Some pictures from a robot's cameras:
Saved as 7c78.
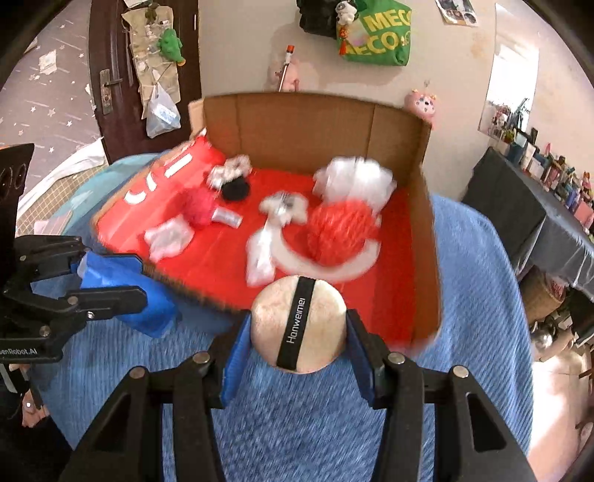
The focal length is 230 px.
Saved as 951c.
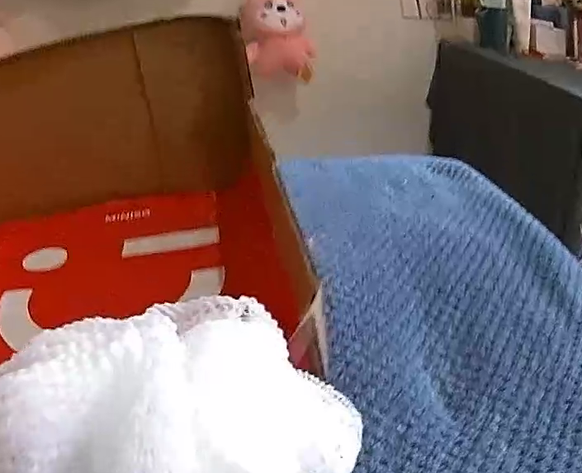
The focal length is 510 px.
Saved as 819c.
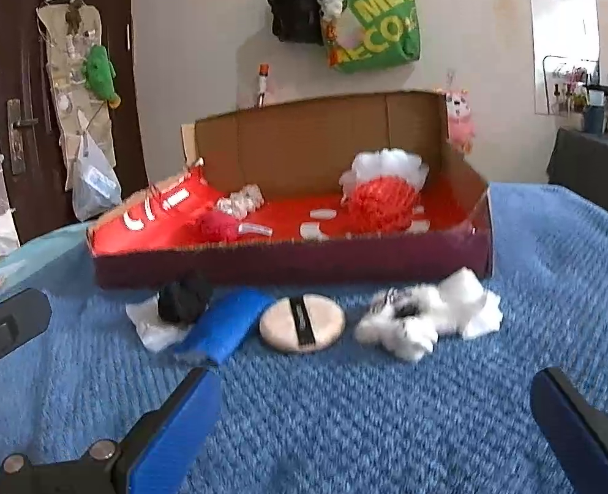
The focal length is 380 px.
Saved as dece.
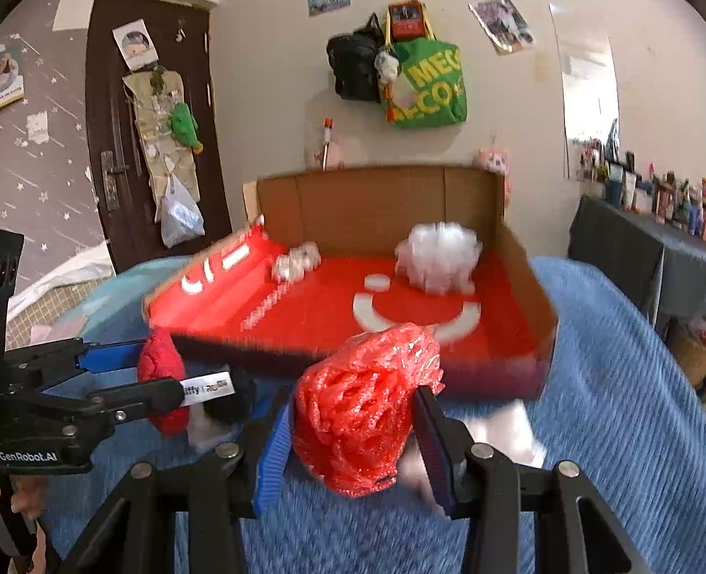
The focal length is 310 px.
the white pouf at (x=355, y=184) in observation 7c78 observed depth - 0.243 meters
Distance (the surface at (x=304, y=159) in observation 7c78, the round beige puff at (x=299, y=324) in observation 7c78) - 0.288 meters
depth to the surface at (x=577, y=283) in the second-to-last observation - 0.220 meters
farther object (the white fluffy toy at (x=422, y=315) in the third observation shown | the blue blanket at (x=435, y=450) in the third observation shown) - the white fluffy toy
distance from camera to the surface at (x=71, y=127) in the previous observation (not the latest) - 1.190 meters
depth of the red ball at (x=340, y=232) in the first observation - 0.199 meters
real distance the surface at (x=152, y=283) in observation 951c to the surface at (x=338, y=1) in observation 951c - 1.139 meters
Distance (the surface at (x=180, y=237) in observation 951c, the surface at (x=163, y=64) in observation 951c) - 0.127 meters
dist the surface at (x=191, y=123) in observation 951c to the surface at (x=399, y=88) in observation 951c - 1.073 meters
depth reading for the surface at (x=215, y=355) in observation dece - 0.241 meters
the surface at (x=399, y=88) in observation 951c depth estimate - 1.319 meters
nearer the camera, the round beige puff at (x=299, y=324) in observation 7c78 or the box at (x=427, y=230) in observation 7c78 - the round beige puff
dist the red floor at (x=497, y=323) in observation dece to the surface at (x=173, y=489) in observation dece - 0.279 meters
